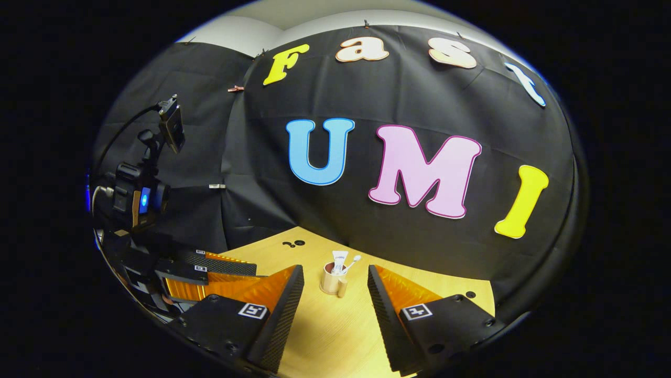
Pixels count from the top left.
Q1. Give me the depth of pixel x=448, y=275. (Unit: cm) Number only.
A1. 53.8

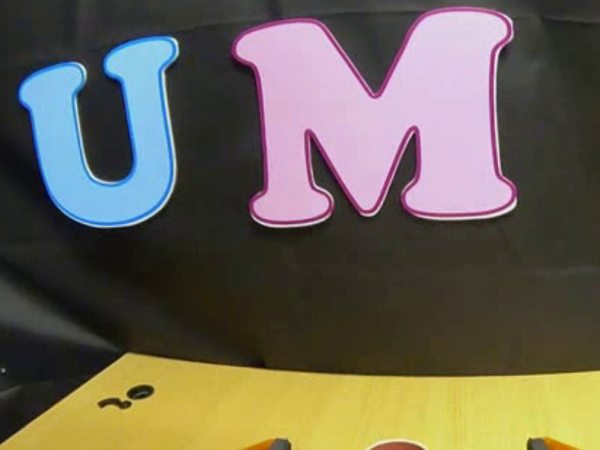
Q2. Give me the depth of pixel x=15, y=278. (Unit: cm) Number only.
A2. 90.0

